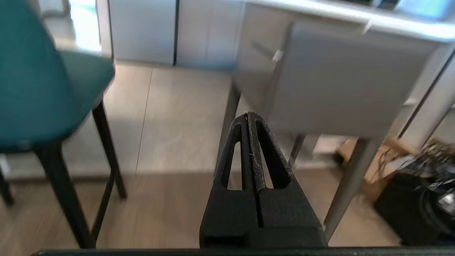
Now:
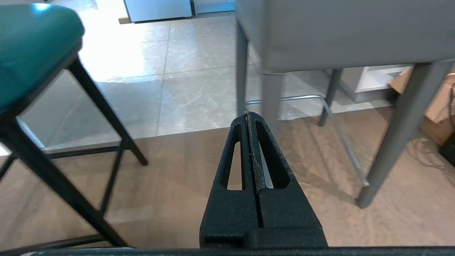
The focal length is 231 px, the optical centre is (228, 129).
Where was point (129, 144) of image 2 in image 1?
[117, 177]
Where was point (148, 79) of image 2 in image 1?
[129, 116]
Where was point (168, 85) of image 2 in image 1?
[149, 125]
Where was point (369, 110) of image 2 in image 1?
[322, 169]
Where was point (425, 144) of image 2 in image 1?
[364, 200]
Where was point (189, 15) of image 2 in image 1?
[171, 63]
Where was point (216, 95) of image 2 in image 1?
[195, 140]
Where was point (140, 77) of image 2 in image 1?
[121, 113]
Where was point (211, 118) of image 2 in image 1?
[190, 160]
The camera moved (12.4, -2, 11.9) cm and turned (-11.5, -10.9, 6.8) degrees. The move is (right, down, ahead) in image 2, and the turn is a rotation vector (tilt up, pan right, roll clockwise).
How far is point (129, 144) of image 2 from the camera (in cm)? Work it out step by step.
Same point in image 1: (117, 177)
Lens distortion: small
With the camera's turn undone = (117, 177) rotated by (11.5, 10.9, -6.8) degrees = (172, 138)
Shift in x = 172 − 129 = 43 px
Pixels from centre = 172 − 228 = -56 px
Depth = (focal length × move right − pixels from centre × move ahead) / shift = (231 × 12.4 − (-56) × 11.9) / 43 = (2864.4 − (-666.4)) / 43 = 3530.8 / 43 = 82.1 cm
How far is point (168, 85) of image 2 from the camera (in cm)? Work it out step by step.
Same point in image 1: (149, 125)
Lens distortion: small
With the camera's turn undone = (149, 125) rotated by (11.5, 10.9, -6.8) degrees = (192, 86)
Shift in x = 192 − 168 = 24 px
Pixels from centre = 192 − 228 = -36 px
Depth = (focal length × move right − pixels from centre × move ahead) / shift = (231 × 12.4 − (-36) × 11.9) / 24 = (2864.4 − (-428.4)) / 24 = 3292.8 / 24 = 137.2 cm
